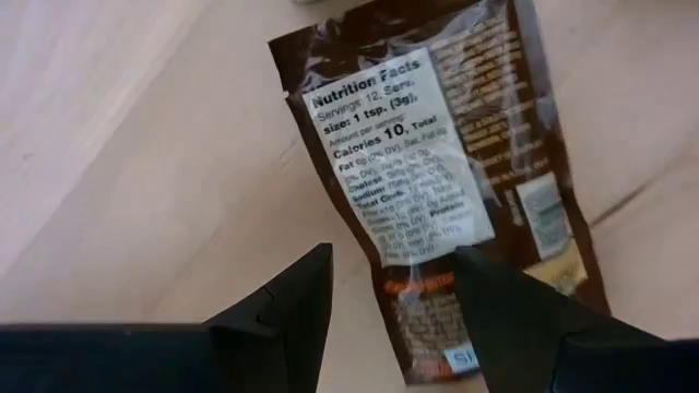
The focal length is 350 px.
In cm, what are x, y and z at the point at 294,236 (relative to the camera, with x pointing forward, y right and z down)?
(13.6, -2.2, 1.4)

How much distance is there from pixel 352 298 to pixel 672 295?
0.132m

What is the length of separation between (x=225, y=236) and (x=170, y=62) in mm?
65

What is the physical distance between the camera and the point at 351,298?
142 mm

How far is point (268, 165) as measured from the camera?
0.426 ft

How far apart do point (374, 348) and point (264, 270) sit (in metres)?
0.056

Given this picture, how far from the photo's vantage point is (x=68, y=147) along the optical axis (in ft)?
0.416

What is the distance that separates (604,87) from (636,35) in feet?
0.063

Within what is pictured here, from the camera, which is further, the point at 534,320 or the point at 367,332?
the point at 367,332

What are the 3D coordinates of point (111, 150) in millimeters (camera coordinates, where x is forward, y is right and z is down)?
(127, -87, -19)

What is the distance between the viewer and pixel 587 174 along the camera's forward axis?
132mm

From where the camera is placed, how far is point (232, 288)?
14.1 centimetres

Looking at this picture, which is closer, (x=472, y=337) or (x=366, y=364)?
(x=472, y=337)

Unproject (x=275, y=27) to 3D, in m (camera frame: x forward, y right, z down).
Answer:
(0.119, -0.026, -0.058)

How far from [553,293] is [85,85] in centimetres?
15.5

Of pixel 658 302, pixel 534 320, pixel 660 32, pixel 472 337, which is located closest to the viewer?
pixel 534 320

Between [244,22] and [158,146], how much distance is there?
2.11 inches

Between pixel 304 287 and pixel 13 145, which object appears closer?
pixel 304 287

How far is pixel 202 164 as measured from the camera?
0.424 feet

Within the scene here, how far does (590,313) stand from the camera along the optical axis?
6.4 centimetres

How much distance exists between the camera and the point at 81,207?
132 mm

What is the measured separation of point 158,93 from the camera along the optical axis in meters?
0.123

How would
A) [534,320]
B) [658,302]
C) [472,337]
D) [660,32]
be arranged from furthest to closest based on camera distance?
1. [658,302]
2. [660,32]
3. [472,337]
4. [534,320]
